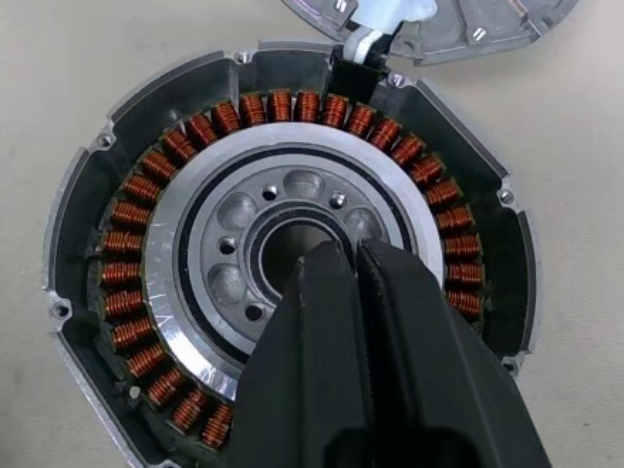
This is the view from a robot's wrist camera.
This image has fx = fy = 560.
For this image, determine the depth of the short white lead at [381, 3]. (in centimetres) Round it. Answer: The depth is 12 cm.
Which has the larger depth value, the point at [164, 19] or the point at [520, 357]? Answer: The point at [164, 19] is the more distant one.
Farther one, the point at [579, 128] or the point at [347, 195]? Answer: The point at [579, 128] lies farther out.
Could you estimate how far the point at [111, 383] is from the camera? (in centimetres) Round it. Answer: Somewhere near 10 cm.
